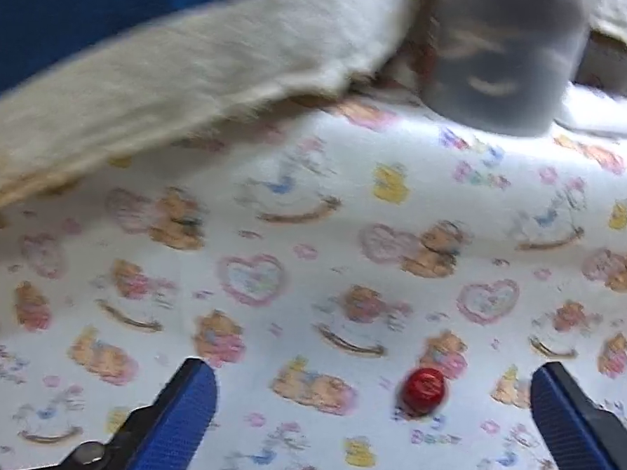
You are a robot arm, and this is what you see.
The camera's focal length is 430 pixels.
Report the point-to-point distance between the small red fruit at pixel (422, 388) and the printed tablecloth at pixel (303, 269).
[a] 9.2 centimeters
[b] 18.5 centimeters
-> [a] 9.2 centimeters
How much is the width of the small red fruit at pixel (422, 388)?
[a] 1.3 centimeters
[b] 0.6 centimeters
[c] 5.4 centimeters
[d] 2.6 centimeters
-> [d] 2.6 centimeters
